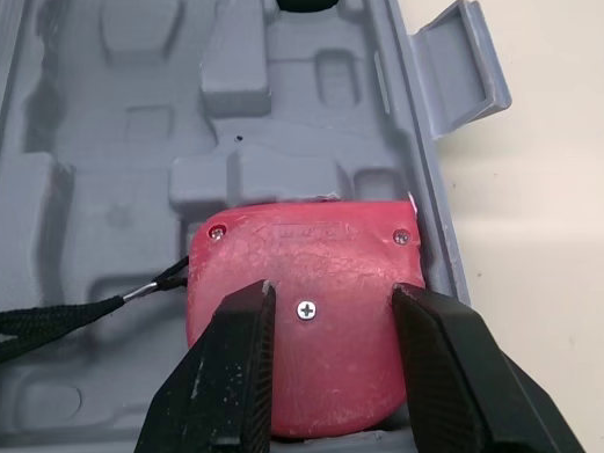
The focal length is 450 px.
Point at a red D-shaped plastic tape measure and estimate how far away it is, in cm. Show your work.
Location: (334, 258)
Edges: (305, 203), (305, 437)
Span in the image = 437 − 203 = 234 px
Real span ≈ 5.4 cm
Distance = focal length × real span / span in the image = 450 × 5.4 / 234 = 10.4 cm
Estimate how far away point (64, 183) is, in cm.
12.3
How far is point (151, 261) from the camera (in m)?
0.12
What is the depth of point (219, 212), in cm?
11.3
